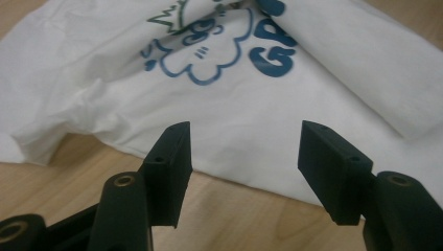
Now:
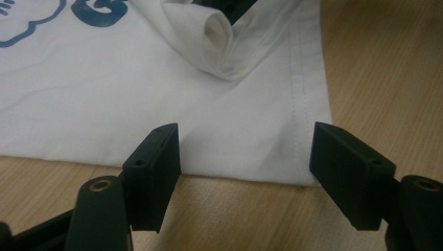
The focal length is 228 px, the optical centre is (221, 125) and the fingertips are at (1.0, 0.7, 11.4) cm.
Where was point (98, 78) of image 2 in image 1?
[279, 123]
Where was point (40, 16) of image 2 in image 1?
[223, 61]
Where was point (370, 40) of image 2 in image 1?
out of view
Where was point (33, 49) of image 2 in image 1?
[224, 90]
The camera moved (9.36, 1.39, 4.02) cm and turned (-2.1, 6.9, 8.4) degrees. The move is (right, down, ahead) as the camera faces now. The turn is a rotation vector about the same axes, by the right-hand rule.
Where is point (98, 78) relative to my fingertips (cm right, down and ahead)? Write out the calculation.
Match in image 1: (279, 123)
Lens distortion: small
With the camera's turn undone = (279, 123) rotated by (2.1, -6.9, -8.4) degrees = (249, 109)
Parallax in x = 249 - 98 = 151 px
Pixels from centre = 249 - 221 = 28 px
Depth = (focal length × move right - pixels from centre × move ahead) / parallax = (228 × 9.36 - 28 × 4.02) / 151 = (2134.08 - 112.56) / 151 = 2021.52 / 151 = 13.4 cm
Right of the camera = (x - centre x) × depth / focal length = (98 - 221) × 13.4 / 228 = -7.2 cm
Down from the camera = (y - centre y) × depth / focal length = (78 - 125) × 13.4 / 228 = -2.8 cm
From the fingertips = (right, down, depth) - fingertips = (-7.2, -2.8, 13.4) - (1.0, 0.7, 11.4) = (-8.2, -3.5, 2.0) cm
Between the fingers? no
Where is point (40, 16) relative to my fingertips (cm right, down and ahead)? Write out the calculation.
Match in image 1: (223, 61)
Lens distortion: small
With the camera's turn undone = (223, 61) rotated by (2.1, -6.9, -8.4) degrees = (185, 54)
Parallax in x = 185 - 40 = 145 px
Pixels from centre = 185 - 221 = -36 px
Depth = (focal length × move right - pixels from centre × move ahead) / parallax = (228 × 9.36 - (-36) × 4.02) / 145 = (2134.08 - (-144.72)) / 145 = 2278.8 / 145 = 15.7 cm
Right of the camera ≈ -12.7 cm
Down from the camera ≈ -7.6 cm
From the fingertips = (right, down, depth) - fingertips = (-12.7, -7.6, 15.7) - (1.0, 0.7, 11.4) = (-13.7, -8.3, 4.3) cm
Between the fingers? no
